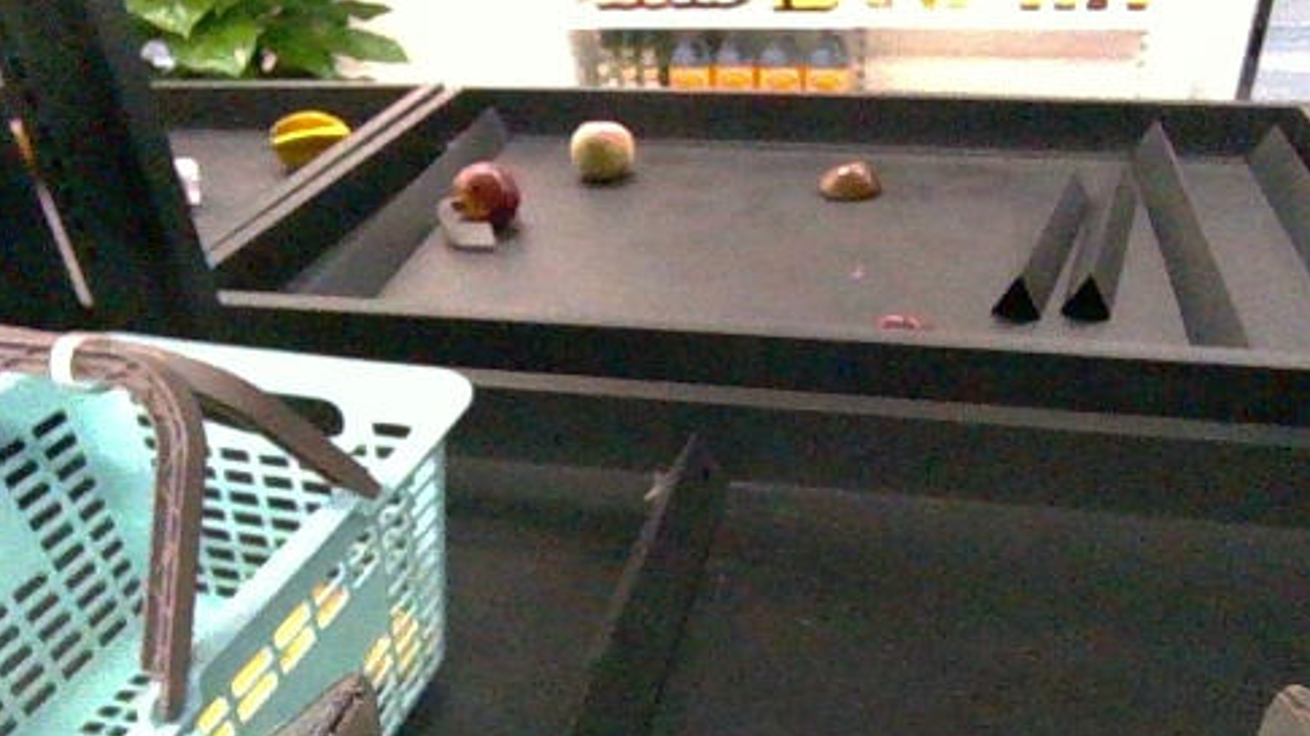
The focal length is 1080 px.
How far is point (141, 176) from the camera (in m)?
0.86
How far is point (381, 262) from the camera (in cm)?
120.7
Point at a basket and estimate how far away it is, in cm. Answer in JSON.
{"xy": [87, 642], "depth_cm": 64.5}
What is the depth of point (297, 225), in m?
1.18
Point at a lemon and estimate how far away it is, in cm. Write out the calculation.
Pixel: (303, 136)
Opposite edges: (276, 153), (332, 115)
Size in pixels = √((332 − 276)² + (153 − 115)²) = 68 px
Physical size ≈ 9.8 cm
Distance = focal length × physical size ÷ size in pixels = 1080 × 9.8 ÷ 68 = 155.6 cm
